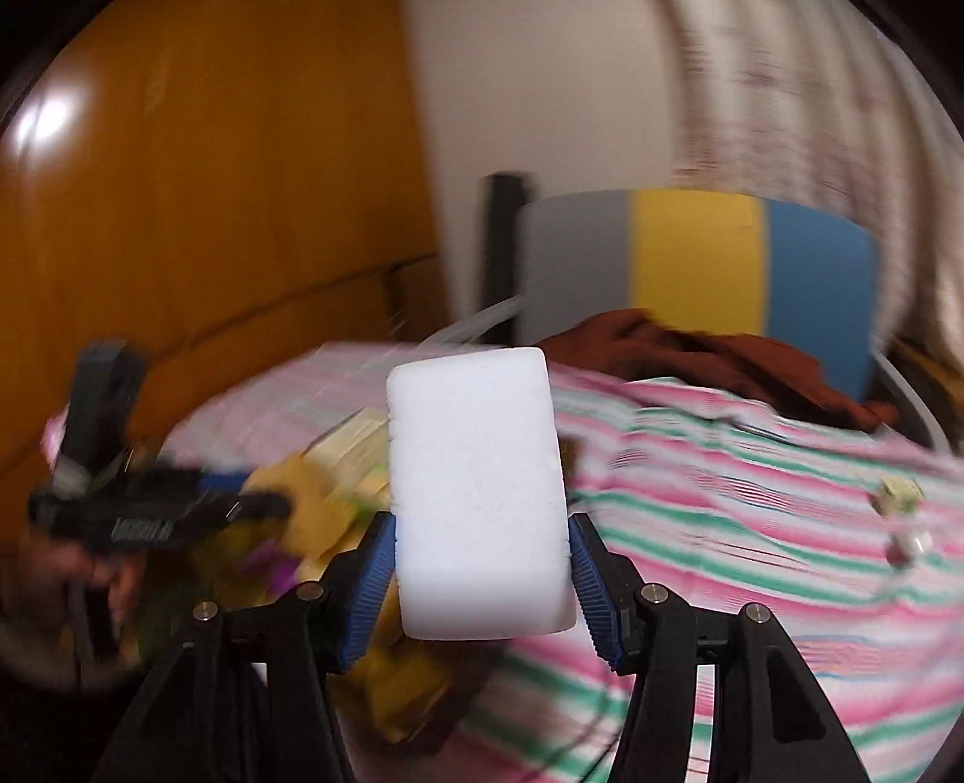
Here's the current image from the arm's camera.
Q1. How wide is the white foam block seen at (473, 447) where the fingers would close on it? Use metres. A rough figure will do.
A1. I'd estimate 0.05 m.

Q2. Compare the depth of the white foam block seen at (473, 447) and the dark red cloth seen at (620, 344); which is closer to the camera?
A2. I'd say the white foam block.

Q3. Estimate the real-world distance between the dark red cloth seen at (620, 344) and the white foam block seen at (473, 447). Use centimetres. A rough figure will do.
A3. Roughly 58 cm.

